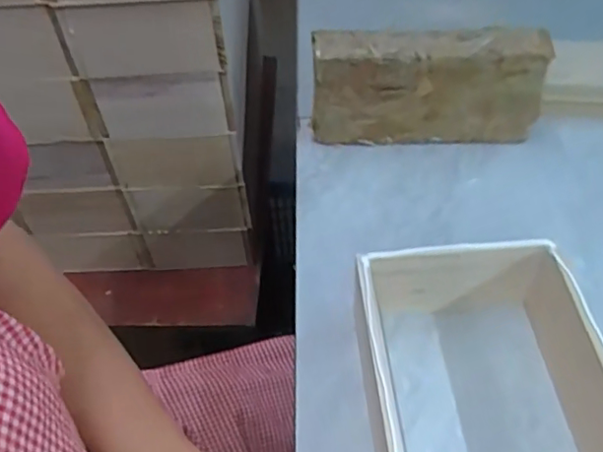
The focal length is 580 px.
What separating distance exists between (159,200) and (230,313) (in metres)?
0.170

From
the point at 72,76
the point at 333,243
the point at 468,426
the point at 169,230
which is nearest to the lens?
the point at 468,426

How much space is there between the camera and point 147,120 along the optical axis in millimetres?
600

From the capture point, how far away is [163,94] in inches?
22.72

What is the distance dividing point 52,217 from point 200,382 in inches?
12.70

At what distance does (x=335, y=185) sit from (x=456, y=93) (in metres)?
0.140

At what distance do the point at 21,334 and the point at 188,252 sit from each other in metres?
0.567

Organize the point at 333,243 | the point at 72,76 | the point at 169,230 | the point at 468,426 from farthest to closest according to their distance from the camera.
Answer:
the point at 169,230, the point at 72,76, the point at 333,243, the point at 468,426

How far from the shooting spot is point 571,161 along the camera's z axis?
53.4cm

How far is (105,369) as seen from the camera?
1.209ft

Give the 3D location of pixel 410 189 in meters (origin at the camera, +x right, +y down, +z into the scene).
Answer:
(0.102, -0.034, 0.542)

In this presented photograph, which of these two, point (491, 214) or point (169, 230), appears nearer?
point (491, 214)

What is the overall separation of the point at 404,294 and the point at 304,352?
0.088m

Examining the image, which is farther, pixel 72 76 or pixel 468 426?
pixel 72 76

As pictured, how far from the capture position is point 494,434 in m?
0.388

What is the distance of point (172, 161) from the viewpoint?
0.649 meters

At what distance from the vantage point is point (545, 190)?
20.20 inches

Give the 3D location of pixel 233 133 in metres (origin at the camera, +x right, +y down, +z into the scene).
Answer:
(-0.073, -0.098, 0.621)

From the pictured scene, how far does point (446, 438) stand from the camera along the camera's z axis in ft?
1.295

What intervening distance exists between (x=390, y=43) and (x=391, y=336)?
256mm

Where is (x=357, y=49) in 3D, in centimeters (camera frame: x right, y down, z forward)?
(4.9, -15.6, 51.6)

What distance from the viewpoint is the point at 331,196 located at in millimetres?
546

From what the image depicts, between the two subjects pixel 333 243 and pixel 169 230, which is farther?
pixel 169 230
